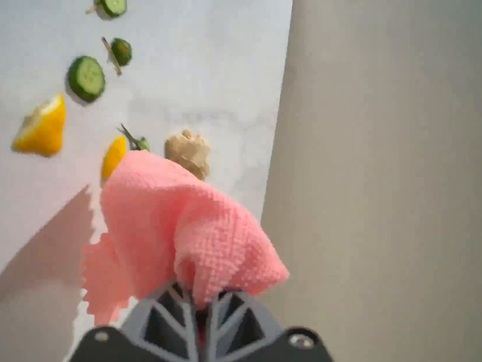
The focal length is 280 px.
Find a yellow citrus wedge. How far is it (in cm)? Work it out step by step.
Position in the image: (41, 133)
Opposite edges: (25, 120), (63, 126)
Size in pixels = √((63 − 25)² + (126 − 120)²) = 38 px
Physical size ≈ 2.1 cm
Distance from the camera = focal length × physical size ÷ size in pixels = 280 × 2.1 ÷ 38 = 15.5 cm
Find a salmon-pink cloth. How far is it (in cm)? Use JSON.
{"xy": [172, 228], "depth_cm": 11.8}
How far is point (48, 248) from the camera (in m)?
0.167
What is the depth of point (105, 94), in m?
0.195
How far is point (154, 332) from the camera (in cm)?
8.5
